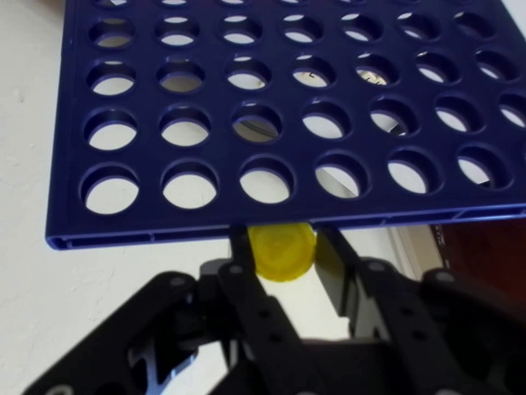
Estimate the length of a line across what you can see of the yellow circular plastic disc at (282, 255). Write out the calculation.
Physical span ≈ 2.3 cm
Endpoints: (281, 224), (284, 282)
Apparent span = √((284 − 281)² + (282 − 224)²) = 58 px
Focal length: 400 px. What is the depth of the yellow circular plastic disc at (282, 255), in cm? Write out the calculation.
Depth = focal length × physical span ÷ apparent span = 400 × 2.3 ÷ 58 = 15.9 cm
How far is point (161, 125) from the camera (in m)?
0.186
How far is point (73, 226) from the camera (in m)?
0.159
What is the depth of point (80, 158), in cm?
17.3
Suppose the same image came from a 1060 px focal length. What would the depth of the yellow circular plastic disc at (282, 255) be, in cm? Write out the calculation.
Depth = focal length × physical span ÷ apparent span = 1060 × 2.3 ÷ 58 = 42.0 cm
